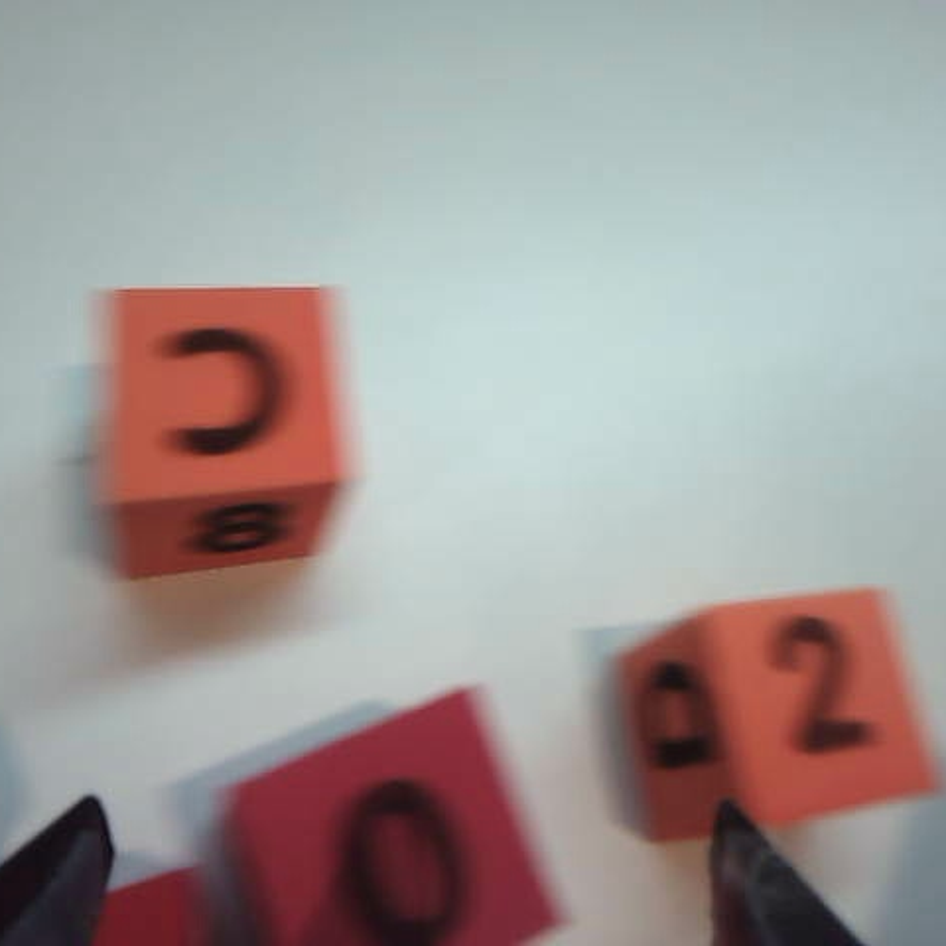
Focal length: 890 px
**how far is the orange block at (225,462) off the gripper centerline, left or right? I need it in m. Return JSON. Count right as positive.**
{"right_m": -0.048}

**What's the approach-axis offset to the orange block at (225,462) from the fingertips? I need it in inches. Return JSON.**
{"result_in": 3.9}

